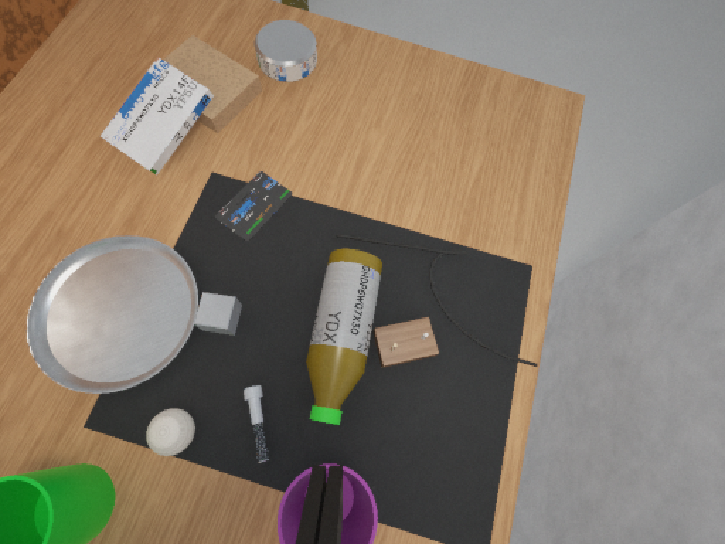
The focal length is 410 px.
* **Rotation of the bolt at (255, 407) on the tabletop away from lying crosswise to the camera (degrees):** 76
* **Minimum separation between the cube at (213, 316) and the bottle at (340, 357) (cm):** 8.6
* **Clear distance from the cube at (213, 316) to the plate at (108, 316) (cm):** 0.6
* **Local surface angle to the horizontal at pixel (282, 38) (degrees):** 0
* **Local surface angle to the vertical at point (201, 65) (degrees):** 90
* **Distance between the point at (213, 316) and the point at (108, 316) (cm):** 12.6
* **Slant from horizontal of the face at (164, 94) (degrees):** 16
